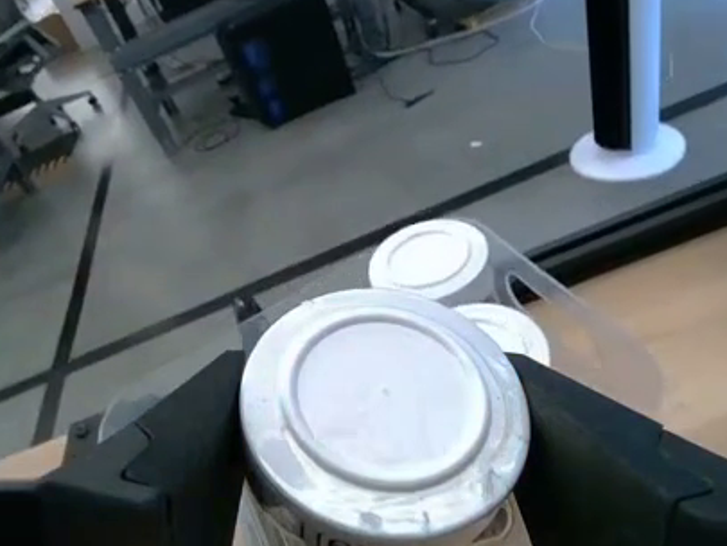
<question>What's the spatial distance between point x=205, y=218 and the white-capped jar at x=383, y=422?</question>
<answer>distance from point x=205, y=218 to the white-capped jar at x=383, y=422 is roughly 2264 millimetres</answer>
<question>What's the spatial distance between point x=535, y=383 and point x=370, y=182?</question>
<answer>distance from point x=535, y=383 to point x=370, y=182 is roughly 1976 millimetres</answer>
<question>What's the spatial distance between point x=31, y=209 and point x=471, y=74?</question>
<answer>distance from point x=31, y=209 to point x=471, y=74 is roughly 2329 millimetres</answer>
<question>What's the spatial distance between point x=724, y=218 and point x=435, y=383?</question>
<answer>distance from point x=724, y=218 to point x=435, y=383 is roughly 301 millimetres</answer>
